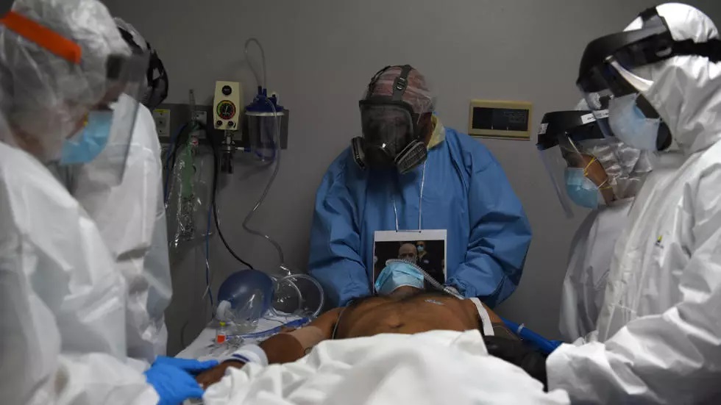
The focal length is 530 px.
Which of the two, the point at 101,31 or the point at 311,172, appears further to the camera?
the point at 311,172

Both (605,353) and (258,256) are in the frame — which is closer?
(605,353)

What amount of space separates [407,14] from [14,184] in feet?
6.25

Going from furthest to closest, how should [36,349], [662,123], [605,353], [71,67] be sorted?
[662,123], [605,353], [71,67], [36,349]

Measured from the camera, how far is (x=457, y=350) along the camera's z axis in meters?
1.10

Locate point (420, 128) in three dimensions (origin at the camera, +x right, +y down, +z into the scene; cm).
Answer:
(24, -30, 213)

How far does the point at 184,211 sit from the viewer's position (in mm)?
2389

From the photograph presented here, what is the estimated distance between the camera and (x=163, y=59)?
7.97 feet

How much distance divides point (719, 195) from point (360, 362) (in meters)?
0.81

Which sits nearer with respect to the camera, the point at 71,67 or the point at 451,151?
the point at 71,67

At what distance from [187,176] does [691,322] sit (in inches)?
78.0

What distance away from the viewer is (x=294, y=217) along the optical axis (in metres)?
2.49

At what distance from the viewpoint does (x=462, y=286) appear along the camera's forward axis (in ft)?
6.29

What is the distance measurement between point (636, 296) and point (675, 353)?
26 cm

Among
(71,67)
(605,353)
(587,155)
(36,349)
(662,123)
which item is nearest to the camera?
(36,349)

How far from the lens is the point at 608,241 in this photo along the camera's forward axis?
180cm

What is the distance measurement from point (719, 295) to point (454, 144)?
4.35 ft

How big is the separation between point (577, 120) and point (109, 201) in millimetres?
1427

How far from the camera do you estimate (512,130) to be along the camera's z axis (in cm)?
239

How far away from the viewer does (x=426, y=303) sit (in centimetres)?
166

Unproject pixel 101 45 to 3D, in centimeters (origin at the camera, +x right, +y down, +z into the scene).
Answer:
(-47, -29, 97)

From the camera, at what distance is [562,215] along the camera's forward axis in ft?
8.02

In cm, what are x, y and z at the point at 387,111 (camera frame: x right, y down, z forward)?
(10, -35, 203)
